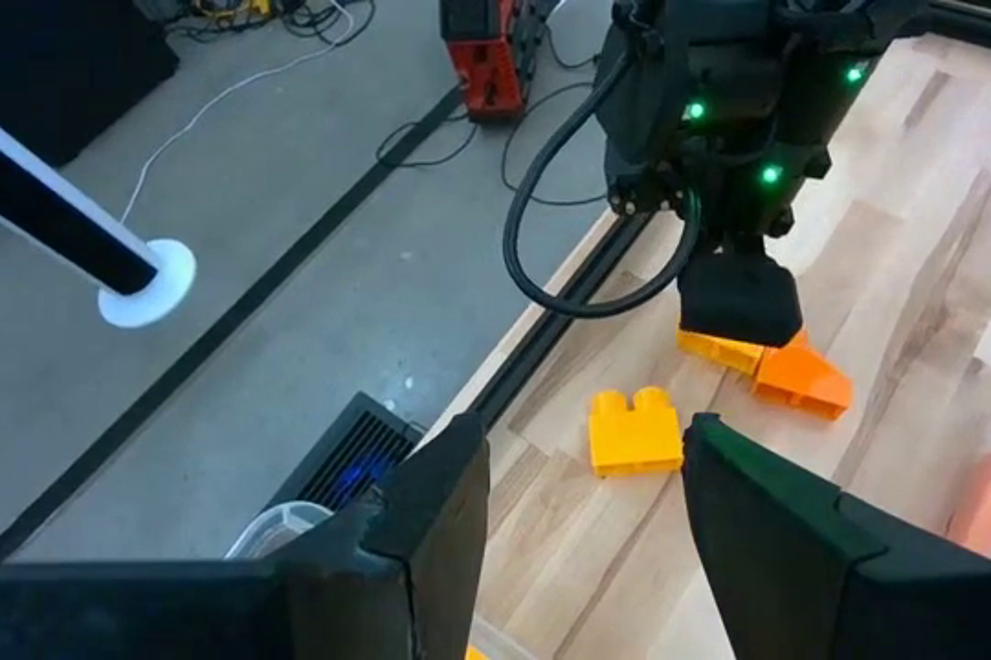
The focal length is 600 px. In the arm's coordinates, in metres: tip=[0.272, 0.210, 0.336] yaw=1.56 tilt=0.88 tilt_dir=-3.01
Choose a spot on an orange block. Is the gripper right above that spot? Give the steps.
Orange block: pixel (801, 378)
Spot straight below the gripper: (636, 611)
Error right in the image ≈ 0.130 m
Error up in the image ≈ 0.148 m
Image right, in the arm's axes = (cos(yaw), sin(yaw)) = (cos(1.56), sin(1.56)) = (0.011, 1.000)
Image up, in the arm's axes = (-sin(yaw), cos(yaw)) = (-1.000, 0.011)
Move = error right × image right + error up × image up = 0.130 × (0.011, 1.000) + 0.148 × (-1.000, 0.011) = (-0.147, 0.132) m
Goal = tip + move = (0.272, 0.210) + (-0.147, 0.132) = (0.125, 0.342) m
Distance to move = √((-0.147)² + 0.132²) = 0.198 m
Lined up (within 0.02 m)? 0.198 ≥ 0.02, so no
